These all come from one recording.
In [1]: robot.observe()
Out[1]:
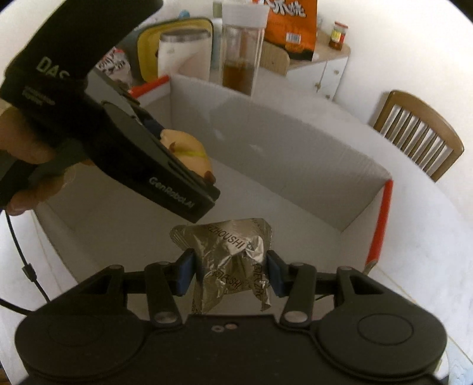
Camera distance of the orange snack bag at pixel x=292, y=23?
~38.7cm
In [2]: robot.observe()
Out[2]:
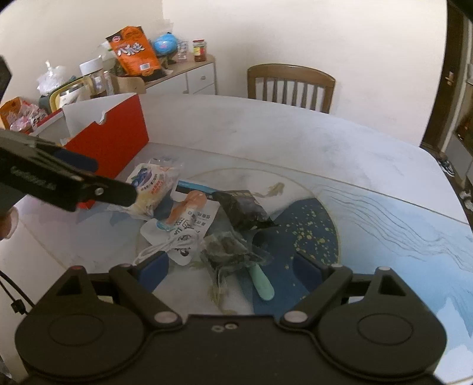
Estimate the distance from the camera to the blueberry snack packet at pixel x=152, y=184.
~25.5cm
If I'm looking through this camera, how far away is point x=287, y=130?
~42.7cm
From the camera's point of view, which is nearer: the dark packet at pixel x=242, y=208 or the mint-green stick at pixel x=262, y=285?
The mint-green stick
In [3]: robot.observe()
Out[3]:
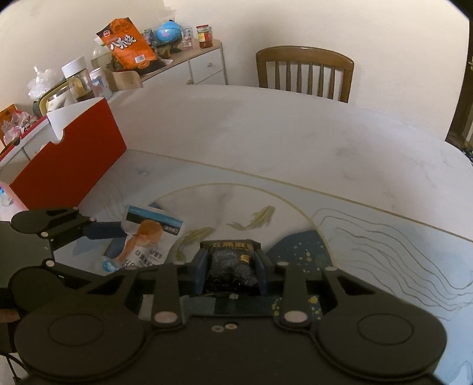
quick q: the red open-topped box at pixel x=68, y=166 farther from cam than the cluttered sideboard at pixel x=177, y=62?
No
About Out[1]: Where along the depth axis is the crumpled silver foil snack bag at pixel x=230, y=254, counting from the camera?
~12.0cm
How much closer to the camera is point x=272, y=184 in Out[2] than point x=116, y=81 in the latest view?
34.1cm
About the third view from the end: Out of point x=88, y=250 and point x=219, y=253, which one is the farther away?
Point x=88, y=250
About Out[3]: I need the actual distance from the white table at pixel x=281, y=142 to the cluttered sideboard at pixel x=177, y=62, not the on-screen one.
~69.3cm
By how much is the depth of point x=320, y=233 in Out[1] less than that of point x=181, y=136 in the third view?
10.9cm
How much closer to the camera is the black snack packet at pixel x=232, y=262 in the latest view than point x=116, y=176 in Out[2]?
22.3cm
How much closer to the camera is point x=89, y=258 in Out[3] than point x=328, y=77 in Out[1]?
46.8cm
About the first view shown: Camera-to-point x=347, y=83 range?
~80.4cm
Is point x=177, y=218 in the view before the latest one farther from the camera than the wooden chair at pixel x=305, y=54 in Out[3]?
No
